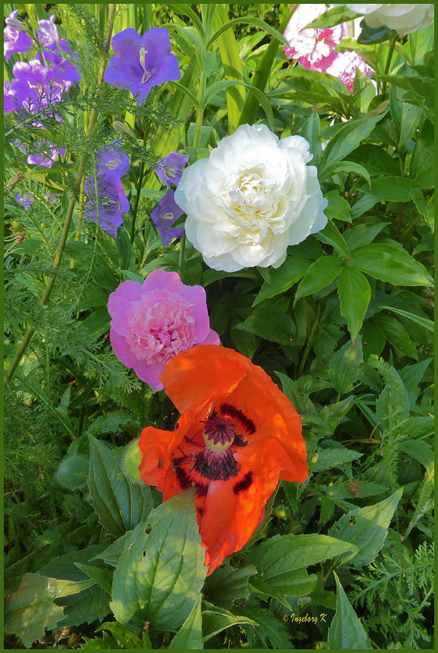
The physical width of the green leaf @ (161,569) comes out to 5.1 centimeters.
Edge to edge, the white peony flower @ (251,199) spans 10.5 centimeters.
The camera is separated from the green stem @ (72,203) by 45.3 centimeters.
